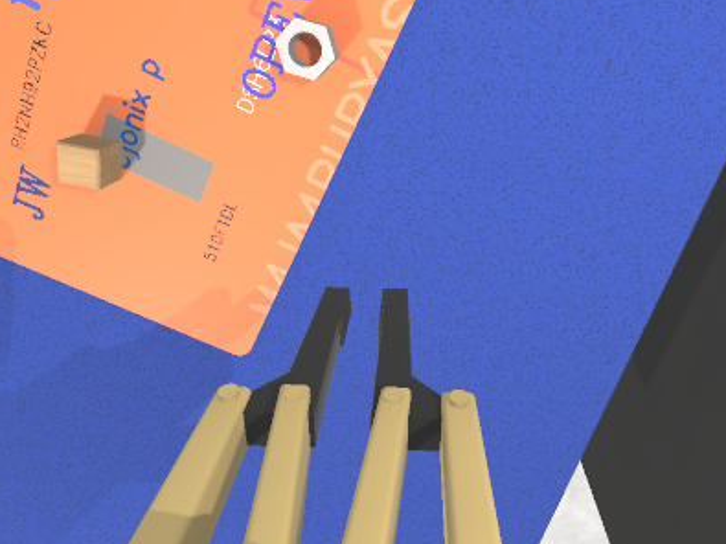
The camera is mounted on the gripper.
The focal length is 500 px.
**How distant is the nut at (291,56) from the cube at (89,160) (centimetres)? Digits only.**
11.7

**Range to the cube at (89,160) (centimetres)? Digits only.**
26.0

**Estimate, in the real 3D scene, the distance from the spot at (532,519) to the spot at (89,177). Give it in centimetres. Digits only.**
36.6

**Can you tell me which is farther away, the spot at (223,171) or the spot at (631,45)?**
spot at (223,171)

**How far is the spot at (223,171) away from the spot at (631,45) (centimetres)? Digits only.**
22.3

**Does the spot at (370,317) fall at a range of less than 20 centimetres from the camera?**
nope

